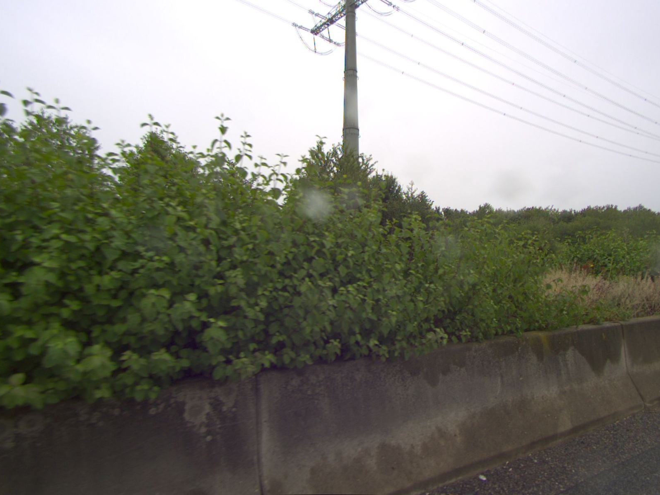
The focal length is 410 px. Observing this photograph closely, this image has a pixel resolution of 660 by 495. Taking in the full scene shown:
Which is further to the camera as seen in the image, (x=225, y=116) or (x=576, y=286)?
(x=576, y=286)

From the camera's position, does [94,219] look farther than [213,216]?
No

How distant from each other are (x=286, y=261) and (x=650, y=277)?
4.94 meters

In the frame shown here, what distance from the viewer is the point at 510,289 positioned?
11.2 ft

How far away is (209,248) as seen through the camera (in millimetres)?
2381

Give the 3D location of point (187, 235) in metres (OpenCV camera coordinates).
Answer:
(-0.74, -0.06, 2.11)

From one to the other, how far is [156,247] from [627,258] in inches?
278

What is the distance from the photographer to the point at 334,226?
2915mm

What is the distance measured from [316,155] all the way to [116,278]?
1263 millimetres

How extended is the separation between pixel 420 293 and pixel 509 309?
1279mm

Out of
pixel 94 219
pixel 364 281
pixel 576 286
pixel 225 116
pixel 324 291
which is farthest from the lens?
pixel 576 286

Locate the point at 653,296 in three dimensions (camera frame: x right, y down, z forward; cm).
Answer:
(415, 61, 520)

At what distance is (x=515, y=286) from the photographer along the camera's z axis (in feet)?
12.7

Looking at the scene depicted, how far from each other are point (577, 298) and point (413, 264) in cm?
237

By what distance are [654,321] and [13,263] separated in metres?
6.00

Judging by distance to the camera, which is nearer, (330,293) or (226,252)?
(226,252)

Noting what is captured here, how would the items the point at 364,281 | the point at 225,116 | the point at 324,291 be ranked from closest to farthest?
the point at 225,116
the point at 324,291
the point at 364,281

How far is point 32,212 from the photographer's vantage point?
2016mm

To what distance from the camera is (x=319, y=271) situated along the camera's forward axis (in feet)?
8.83

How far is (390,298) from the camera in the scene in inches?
104

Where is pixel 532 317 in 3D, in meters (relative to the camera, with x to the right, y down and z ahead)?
(1.90, 0.64, 3.80)

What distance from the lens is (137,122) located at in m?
2.42

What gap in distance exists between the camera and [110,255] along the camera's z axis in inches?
78.9
